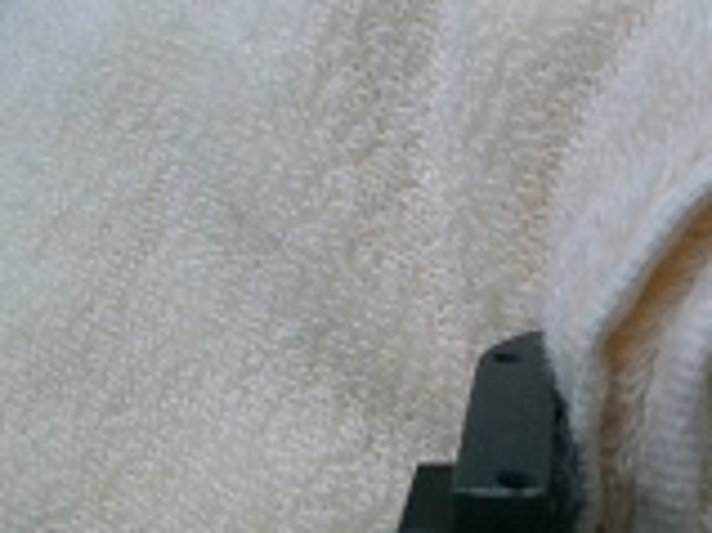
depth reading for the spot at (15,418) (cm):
13
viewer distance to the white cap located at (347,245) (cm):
can't see any white cap
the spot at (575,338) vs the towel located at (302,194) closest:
spot at (575,338)
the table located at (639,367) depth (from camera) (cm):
not found
